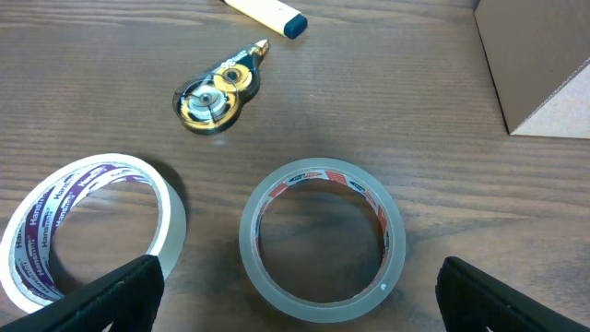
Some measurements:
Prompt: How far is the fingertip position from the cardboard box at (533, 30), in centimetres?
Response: 21.3 cm

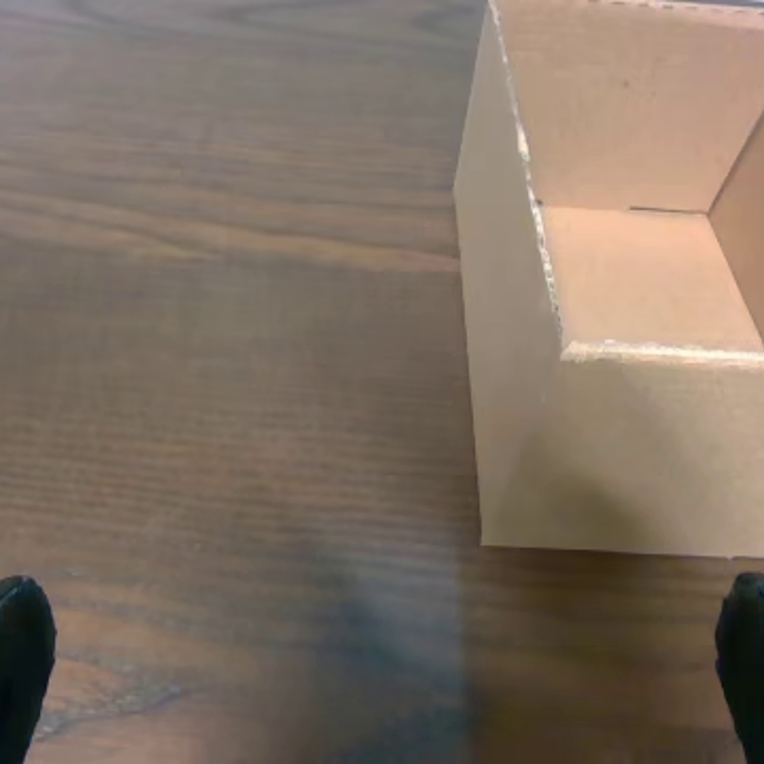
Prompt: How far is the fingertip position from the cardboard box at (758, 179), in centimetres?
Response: 30.3 cm

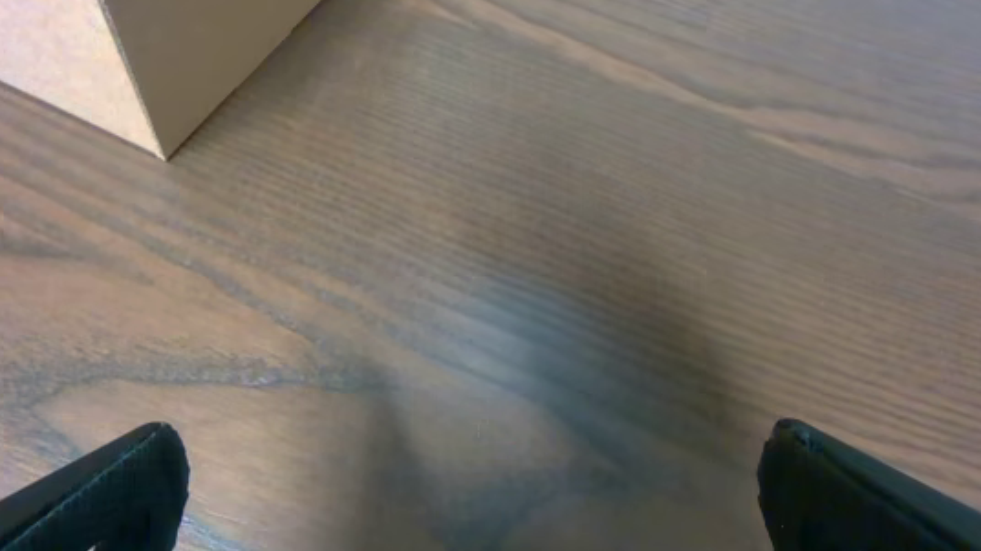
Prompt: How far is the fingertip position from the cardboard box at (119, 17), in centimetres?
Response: 16.5 cm

